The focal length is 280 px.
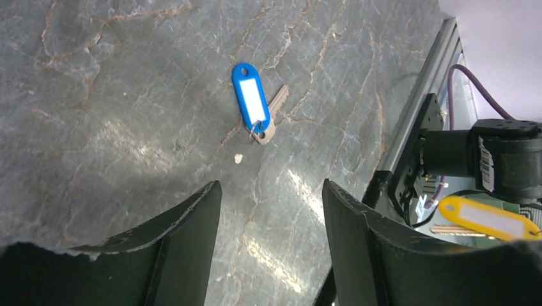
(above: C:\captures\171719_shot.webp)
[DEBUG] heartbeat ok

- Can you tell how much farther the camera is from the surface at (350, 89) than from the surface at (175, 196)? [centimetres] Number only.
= 12.2
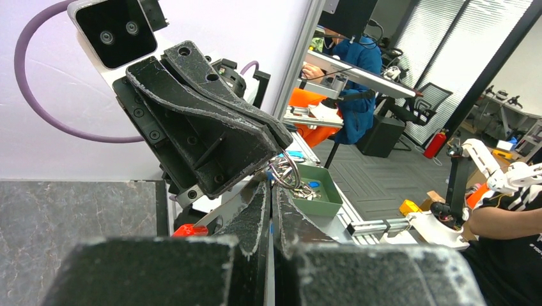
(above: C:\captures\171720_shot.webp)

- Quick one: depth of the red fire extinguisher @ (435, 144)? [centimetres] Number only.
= 371.5
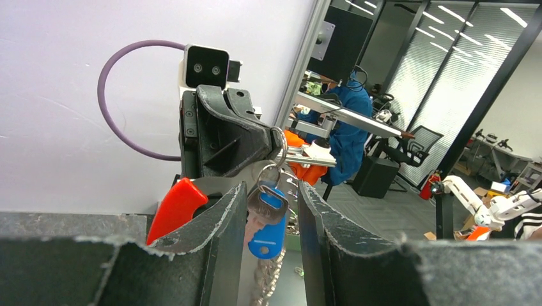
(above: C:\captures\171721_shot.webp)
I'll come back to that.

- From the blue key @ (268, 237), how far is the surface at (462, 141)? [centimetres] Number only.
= 428.6
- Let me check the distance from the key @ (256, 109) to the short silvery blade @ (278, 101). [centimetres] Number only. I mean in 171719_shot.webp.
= 2.6
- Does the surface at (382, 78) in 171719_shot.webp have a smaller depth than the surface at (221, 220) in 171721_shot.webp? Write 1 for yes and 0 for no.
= 0
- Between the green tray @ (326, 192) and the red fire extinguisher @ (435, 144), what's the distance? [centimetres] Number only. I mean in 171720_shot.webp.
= 342.2
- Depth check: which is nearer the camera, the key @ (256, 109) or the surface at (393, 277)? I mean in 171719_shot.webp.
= surface at (393, 277)
